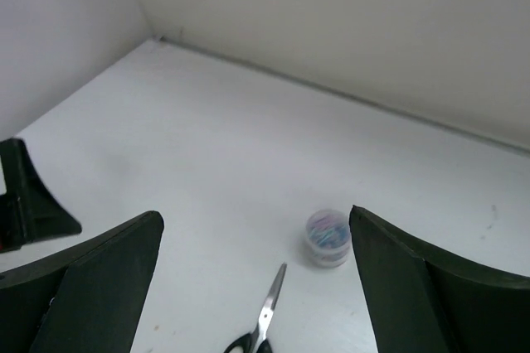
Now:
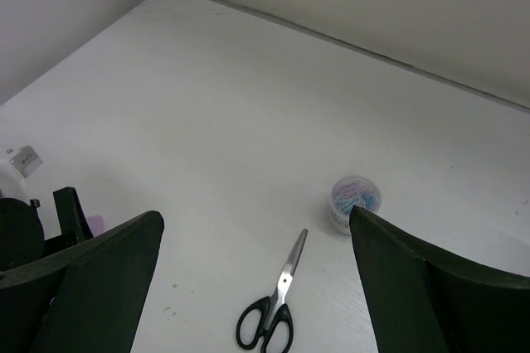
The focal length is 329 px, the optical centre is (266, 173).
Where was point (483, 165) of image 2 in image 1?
[448, 194]
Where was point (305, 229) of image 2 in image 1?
[284, 264]
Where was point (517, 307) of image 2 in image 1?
on the gripper
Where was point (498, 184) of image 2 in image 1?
[463, 211]
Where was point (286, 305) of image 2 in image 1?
[267, 341]
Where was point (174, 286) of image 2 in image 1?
[156, 328]
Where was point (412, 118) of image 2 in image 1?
[381, 154]
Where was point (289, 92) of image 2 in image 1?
[267, 133]
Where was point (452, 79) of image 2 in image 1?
[416, 116]
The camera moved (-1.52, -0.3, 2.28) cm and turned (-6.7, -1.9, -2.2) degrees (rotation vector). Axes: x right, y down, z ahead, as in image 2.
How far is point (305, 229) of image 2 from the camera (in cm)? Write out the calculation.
Same point in image 1: (284, 264)
Lens distortion: small
Corrected for the turn = (284, 264) rotated by (6.7, 1.9, 2.2) degrees = (292, 225)
Shift in x = 292 − 305 = -13 px
Pixels from centre = 292 − 266 = 26 px
Depth = (focal length × move right − pixels from centre × move ahead) / shift = (329 × (-1.52) − 26 × 2.28) / (-13) = (-500.08 − 59.28) / (-13) = -559.36 / (-13) = 43.0 cm
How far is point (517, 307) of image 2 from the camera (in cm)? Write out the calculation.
Same point in image 1: it moves with the camera, so can't triangulate
Estimated depth ≈ 5.0 cm
